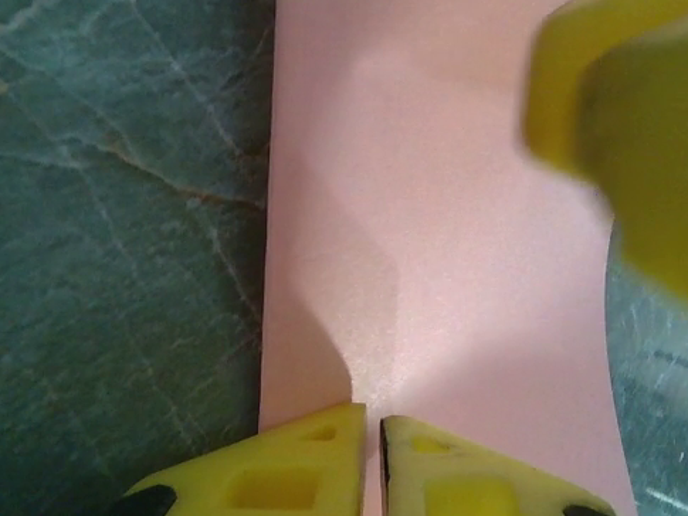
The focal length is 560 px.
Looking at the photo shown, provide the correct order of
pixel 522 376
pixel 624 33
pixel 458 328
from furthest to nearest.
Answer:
pixel 522 376 > pixel 458 328 > pixel 624 33

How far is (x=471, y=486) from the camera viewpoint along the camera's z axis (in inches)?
2.79

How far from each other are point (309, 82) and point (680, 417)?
0.22 m

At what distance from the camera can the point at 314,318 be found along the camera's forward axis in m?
0.09

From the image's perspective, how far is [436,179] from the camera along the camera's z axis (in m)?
0.10

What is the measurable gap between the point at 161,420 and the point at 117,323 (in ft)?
0.05

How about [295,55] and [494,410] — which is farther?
[494,410]

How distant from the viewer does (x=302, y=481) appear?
0.238 ft

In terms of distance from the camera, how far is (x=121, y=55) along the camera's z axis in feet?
0.21

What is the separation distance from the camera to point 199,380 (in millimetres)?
77

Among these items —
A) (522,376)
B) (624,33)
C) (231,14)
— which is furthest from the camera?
(522,376)

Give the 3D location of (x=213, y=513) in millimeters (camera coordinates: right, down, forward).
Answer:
(-15, 29, 64)

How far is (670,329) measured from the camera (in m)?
0.20

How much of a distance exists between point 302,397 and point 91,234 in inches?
1.58

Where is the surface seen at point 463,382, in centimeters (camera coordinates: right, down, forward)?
(2.5, 2.5, 11.5)

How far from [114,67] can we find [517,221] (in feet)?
0.28

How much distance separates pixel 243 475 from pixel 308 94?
0.175ft

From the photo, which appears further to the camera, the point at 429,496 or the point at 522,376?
the point at 522,376

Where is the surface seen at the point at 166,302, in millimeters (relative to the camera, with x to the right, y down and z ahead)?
(-23, 6, 73)

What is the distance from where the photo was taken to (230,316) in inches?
3.12

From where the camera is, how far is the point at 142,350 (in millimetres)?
72

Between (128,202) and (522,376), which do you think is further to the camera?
(522,376)

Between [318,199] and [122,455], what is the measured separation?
0.04m
